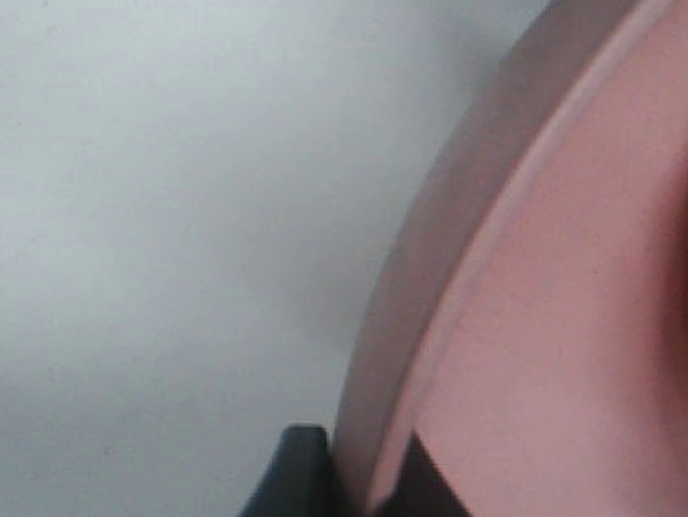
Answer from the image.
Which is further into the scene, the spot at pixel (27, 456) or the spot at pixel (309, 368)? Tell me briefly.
That would be the spot at pixel (309, 368).
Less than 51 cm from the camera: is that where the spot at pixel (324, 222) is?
Yes
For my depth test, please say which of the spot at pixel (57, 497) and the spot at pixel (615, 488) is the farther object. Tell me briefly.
The spot at pixel (57, 497) lies farther out.
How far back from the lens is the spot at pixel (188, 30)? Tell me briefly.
The camera is 21.8 cm from the spot at pixel (188, 30).
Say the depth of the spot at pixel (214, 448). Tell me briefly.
The depth is 25.5 cm.
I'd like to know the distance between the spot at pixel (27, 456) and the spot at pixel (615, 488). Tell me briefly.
About 15.7 cm.
